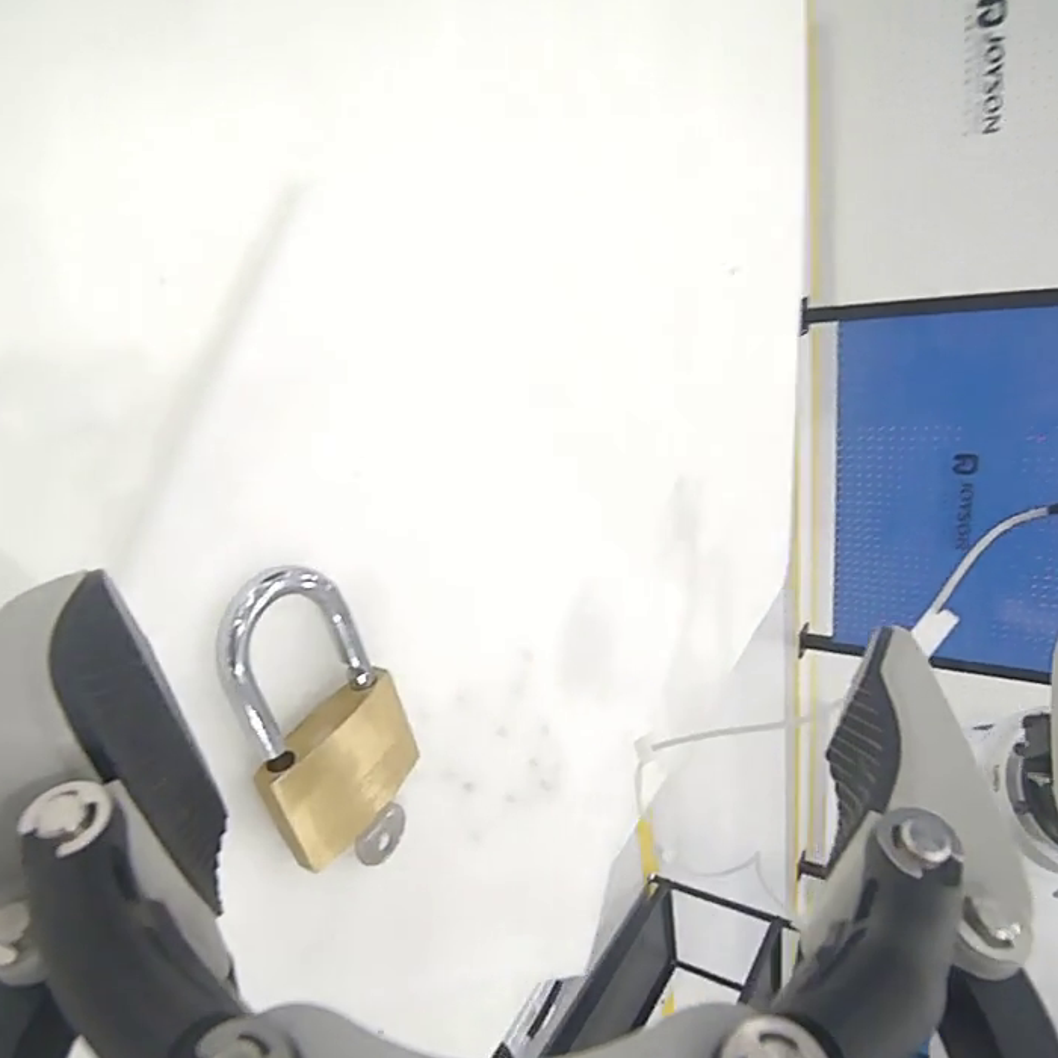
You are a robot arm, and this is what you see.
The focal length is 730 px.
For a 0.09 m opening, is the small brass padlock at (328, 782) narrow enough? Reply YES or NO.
YES
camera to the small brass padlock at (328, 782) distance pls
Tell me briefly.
It's about 0.188 m away.
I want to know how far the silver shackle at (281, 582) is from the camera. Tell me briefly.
The depth is 0.174 m.
